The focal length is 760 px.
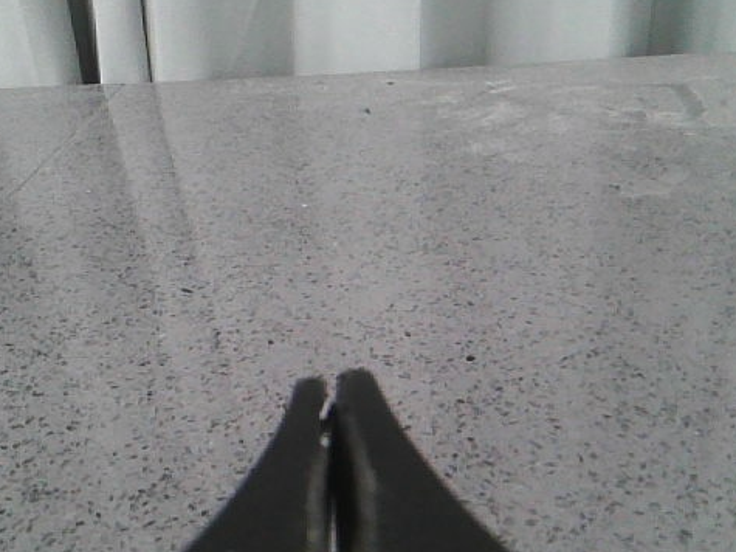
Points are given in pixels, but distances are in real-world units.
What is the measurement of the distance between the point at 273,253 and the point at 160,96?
0.298 m

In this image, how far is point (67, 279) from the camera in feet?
1.109

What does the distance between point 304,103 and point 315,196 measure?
0.180 m

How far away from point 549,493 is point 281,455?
0.496ft

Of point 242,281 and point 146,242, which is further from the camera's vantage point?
point 146,242

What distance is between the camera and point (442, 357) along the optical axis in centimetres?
27.9

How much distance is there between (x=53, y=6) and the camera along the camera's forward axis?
2.002 ft

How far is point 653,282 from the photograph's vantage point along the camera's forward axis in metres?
0.320

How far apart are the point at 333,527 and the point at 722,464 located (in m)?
0.171

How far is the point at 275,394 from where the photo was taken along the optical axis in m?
0.263

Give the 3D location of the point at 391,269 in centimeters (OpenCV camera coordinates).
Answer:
(1.0, -0.3, 33.7)

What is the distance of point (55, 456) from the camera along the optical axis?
23.9 centimetres

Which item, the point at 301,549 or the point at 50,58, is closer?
the point at 301,549

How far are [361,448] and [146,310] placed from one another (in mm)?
239

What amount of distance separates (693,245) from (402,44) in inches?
14.01

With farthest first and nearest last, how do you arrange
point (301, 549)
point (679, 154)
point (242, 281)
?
point (679, 154) → point (242, 281) → point (301, 549)

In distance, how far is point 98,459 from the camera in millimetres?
237

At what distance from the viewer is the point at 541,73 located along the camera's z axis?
0.611 metres

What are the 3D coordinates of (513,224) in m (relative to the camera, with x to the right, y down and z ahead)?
(0.070, -0.025, 0.372)

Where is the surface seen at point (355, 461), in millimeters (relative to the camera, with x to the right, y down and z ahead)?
(-1, 21, 89)

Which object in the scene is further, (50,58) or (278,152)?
(50,58)

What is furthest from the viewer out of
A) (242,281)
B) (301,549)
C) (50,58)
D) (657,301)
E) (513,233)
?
(50,58)

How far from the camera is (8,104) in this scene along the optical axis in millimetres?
586
